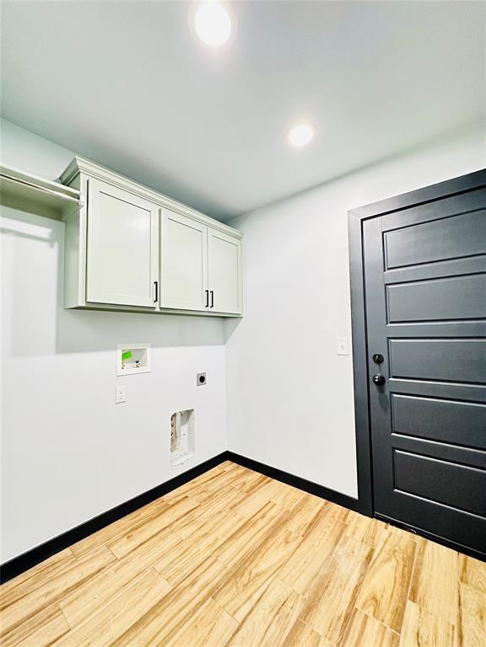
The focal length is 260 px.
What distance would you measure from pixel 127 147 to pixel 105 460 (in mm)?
2234

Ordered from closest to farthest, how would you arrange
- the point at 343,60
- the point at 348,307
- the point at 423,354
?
1. the point at 343,60
2. the point at 423,354
3. the point at 348,307

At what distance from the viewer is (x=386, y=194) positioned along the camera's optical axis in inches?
76.2

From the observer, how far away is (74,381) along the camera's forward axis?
178 centimetres

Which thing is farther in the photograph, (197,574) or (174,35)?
(197,574)

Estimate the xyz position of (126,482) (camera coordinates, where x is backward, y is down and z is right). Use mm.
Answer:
(-2023, 1238, -910)

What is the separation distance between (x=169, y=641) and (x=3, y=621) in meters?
0.84

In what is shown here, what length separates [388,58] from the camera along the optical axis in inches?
48.8

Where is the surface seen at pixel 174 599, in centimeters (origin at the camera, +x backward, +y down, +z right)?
(-135, 143, -36)

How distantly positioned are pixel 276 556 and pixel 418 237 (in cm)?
228

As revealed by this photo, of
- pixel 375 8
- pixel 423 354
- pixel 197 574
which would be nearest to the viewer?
pixel 375 8

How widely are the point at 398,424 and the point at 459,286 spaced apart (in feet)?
3.32

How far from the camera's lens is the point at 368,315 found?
1978 millimetres

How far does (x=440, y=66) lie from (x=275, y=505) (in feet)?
9.66

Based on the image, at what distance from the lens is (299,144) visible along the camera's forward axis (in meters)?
1.78

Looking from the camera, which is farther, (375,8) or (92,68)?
(92,68)

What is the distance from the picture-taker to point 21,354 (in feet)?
5.15

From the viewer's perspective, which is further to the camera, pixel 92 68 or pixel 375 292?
pixel 375 292

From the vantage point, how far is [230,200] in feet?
8.34

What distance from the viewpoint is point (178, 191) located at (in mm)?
2381

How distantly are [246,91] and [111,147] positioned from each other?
0.99m

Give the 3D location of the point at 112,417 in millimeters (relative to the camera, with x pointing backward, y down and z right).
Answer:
(-1969, 713, -988)

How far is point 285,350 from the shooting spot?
8.03 feet
